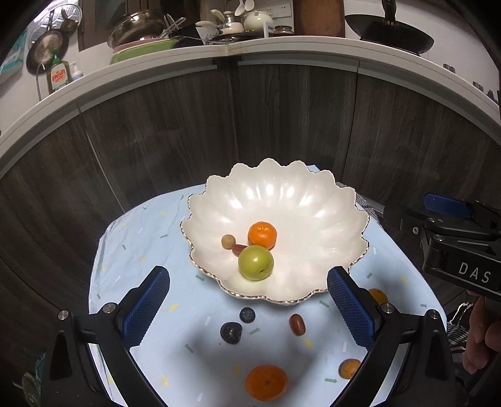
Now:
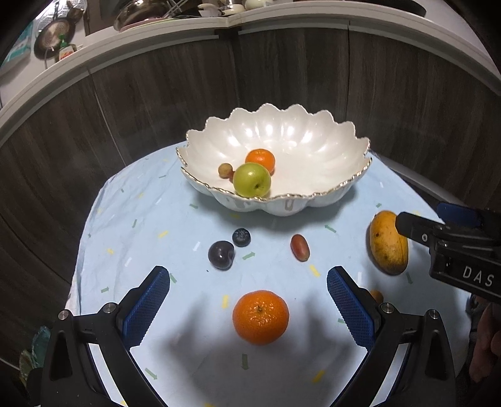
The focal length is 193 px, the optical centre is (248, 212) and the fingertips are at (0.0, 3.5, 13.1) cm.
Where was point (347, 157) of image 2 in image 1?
[346, 227]
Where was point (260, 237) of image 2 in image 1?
[263, 314]
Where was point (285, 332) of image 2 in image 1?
[285, 388]
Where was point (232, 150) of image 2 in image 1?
[233, 213]
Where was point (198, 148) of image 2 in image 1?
[200, 215]
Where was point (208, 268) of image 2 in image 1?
[220, 341]
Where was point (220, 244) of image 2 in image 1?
[230, 325]
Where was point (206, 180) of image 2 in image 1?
[211, 257]
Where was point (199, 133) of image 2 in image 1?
[200, 197]
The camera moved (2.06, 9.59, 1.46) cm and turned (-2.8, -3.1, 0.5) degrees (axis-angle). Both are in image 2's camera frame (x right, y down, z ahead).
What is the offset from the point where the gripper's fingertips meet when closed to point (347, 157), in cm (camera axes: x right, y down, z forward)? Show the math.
In image 1: (346, 227)
Lens distortion: too large to triangulate
Depth by eye ≈ 26.3 cm
Right of the camera ≈ 15.4 cm
Down from the camera ≈ -8.6 cm
From the fingertips = (right, down, depth) - fingertips = (15.4, -8.6, 26.3) - (0.0, 3.5, 13.1) = (15.4, -12.1, 13.2) cm
Would closing now pinch that exact spot? no
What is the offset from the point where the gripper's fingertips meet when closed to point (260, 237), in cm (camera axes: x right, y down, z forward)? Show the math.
In image 1: (263, 314)
Lens distortion: too large to triangulate
Depth by eye ≈ 22.3 cm
Right of the camera = (x - centre x) · depth / focal length = (260 - 248) · 22.3 / 193 = 1.4 cm
Down from the camera = (y - centre y) · depth / focal length = (237 - 212) · 22.3 / 193 = 2.9 cm
From the fingertips = (right, down, depth) - fingertips = (1.4, 2.9, 22.3) - (0.0, 3.5, 13.1) = (1.4, -0.6, 9.2) cm
Would closing now pinch that exact spot? no
